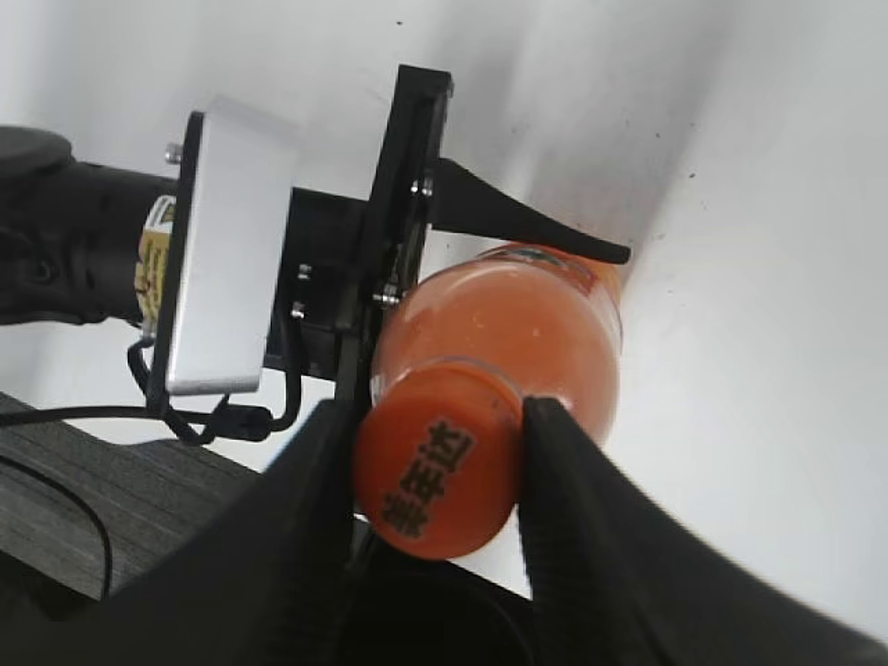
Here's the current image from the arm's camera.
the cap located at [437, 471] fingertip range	1.6 cm
